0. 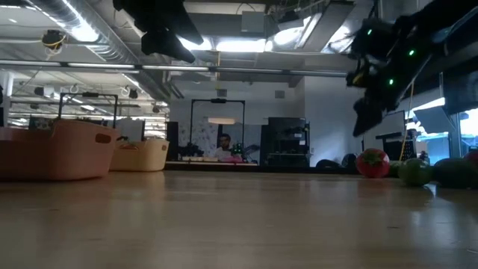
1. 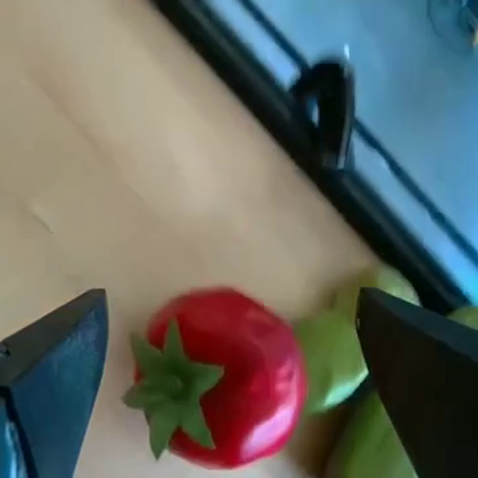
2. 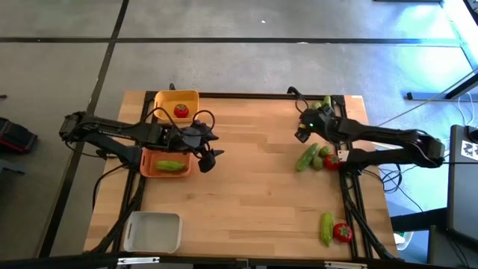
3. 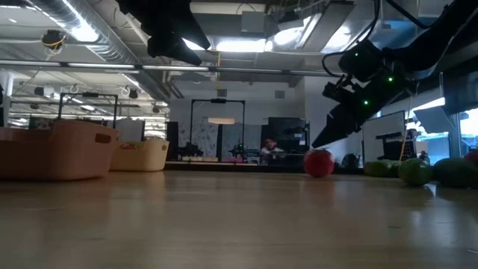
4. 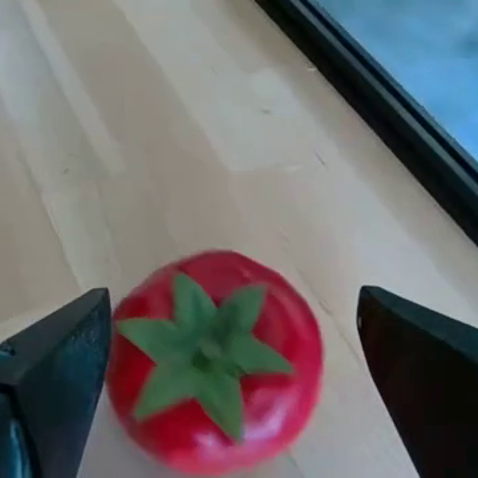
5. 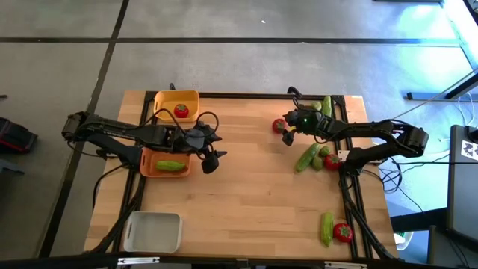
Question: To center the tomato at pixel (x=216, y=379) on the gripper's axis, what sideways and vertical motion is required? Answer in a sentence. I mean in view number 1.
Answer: Move the gripper 0.0 centimetres left and 4.3 centimetres down.

